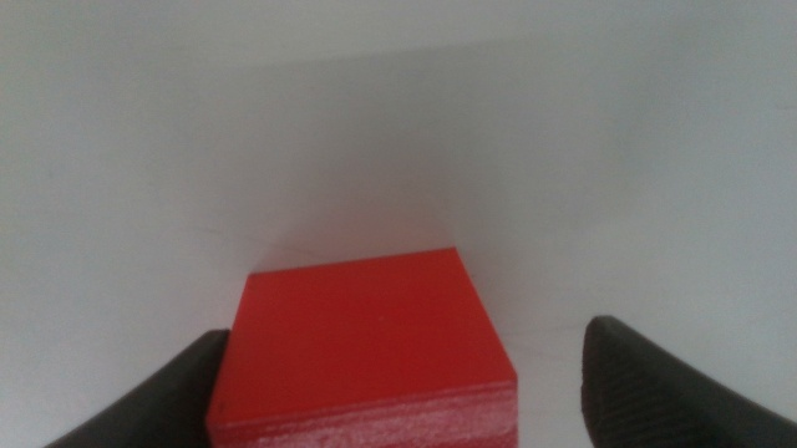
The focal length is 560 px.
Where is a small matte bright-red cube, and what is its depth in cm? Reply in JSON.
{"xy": [366, 365], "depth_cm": 9.8}
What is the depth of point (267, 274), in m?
0.133
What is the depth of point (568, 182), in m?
0.134
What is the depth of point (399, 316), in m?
0.112
